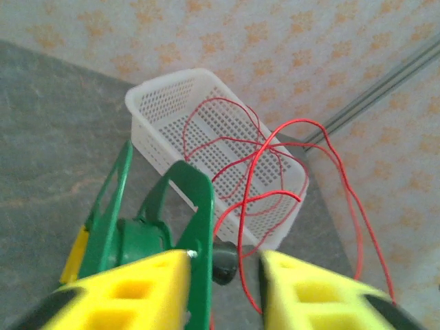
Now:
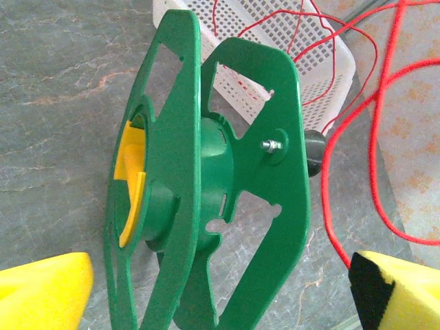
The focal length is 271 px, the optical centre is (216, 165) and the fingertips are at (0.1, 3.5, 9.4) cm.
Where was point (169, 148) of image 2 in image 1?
[93, 254]
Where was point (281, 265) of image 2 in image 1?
out of view
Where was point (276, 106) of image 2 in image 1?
[198, 220]
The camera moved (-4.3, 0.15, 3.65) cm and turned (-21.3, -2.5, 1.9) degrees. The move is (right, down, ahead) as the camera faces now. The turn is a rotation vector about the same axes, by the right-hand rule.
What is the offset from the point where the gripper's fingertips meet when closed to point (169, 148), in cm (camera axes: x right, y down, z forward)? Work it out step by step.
Match in image 1: (93, 254)
Lens distortion: small
Corrected for the turn = (93, 254) rotated by (21.3, 2.5, -1.9) degrees = (114, 153)
Parallax in x = 114 - 169 = -55 px
Pixels from centre = 114 - 216 = -102 px
Depth = (focal length * move right - pixels from centre * move ahead) / parallax = (271 * (-4.3) - (-102) * 3.65) / (-55) = (-1165.3 - (-372.3)) / (-55) = -793 / (-55) = 14.4 cm
Right of the camera = (x - centre x) * depth / focal length = (169 - 216) * 14.4 / 271 = -2.5 cm
Down from the camera = (y - centre y) * depth / focal length = (148 - 165) * 14.4 / 271 = -0.9 cm
From the fingertips = (right, down, depth) - fingertips = (-2.5, -0.9, 14.4) - (0.1, 3.5, 9.4) = (-2.6, -4.4, 5.0) cm
Between the fingers? no
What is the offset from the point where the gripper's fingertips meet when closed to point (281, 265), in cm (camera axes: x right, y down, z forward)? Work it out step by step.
Match in image 1: out of view, so can't triangulate
Estimated depth: about 14.0 cm
Right of the camera = (x - centre x) * depth / focal length = (281 - 216) * 14.0 / 271 = 3.4 cm
Down from the camera = (y - centre y) * depth / focal length = (265 - 165) * 14.0 / 271 = 5.2 cm
From the fingertips = (right, down, depth) - fingertips = (3.4, 5.2, 14.0) - (0.1, 3.5, 9.4) = (3.3, 1.7, 4.6) cm
Between the fingers? no
